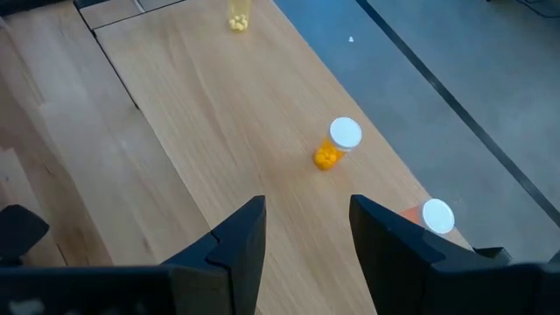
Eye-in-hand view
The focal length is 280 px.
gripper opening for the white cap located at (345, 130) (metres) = 0.03
